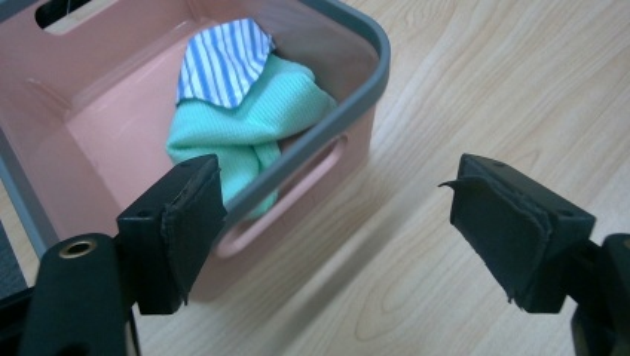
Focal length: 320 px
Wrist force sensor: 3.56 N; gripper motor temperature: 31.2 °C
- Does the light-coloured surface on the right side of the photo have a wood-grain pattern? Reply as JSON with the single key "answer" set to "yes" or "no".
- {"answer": "yes"}
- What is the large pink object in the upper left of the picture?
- A plastic bin
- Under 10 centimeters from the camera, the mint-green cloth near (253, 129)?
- No.
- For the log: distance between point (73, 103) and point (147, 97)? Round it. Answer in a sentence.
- Point (147, 97) lies at a distance from point (73, 103) of about 7 centimeters.
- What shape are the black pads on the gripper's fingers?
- Blocky, roughly rectangular
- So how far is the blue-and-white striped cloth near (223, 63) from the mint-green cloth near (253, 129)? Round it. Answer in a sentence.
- The blue-and-white striped cloth near (223, 63) and the mint-green cloth near (253, 129) sit about 6 centimeters from each other.
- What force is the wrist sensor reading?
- The wrist force sensor reads 3.56 N.
